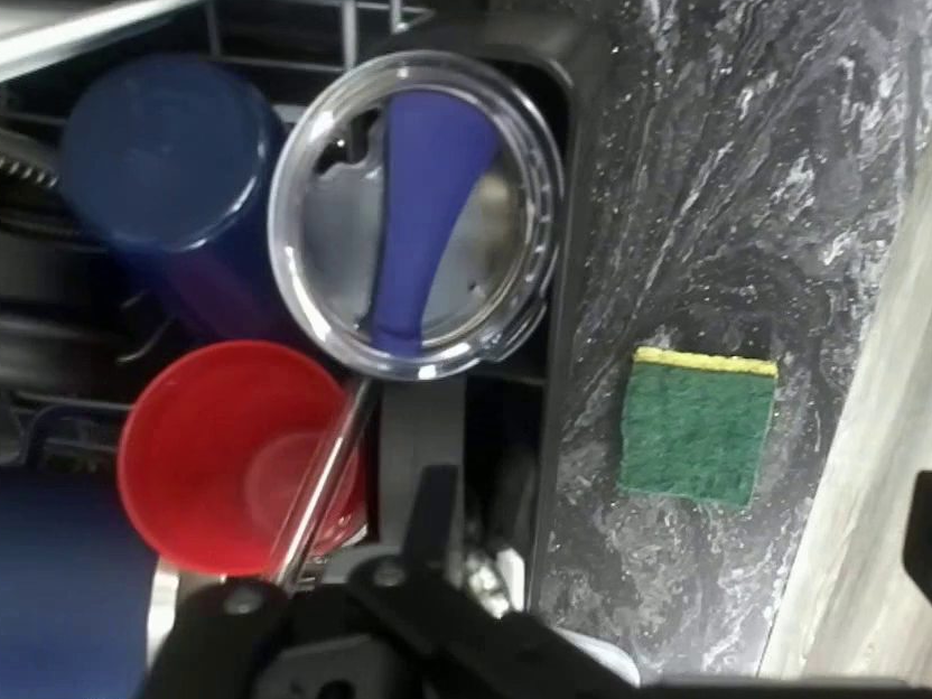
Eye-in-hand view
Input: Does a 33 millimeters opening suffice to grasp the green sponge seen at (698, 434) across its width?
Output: No
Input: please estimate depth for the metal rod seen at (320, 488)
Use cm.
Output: 24.0 centimeters
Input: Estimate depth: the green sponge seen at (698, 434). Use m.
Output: 0.416 meters
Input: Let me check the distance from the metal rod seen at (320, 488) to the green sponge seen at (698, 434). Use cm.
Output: 22.8 centimeters
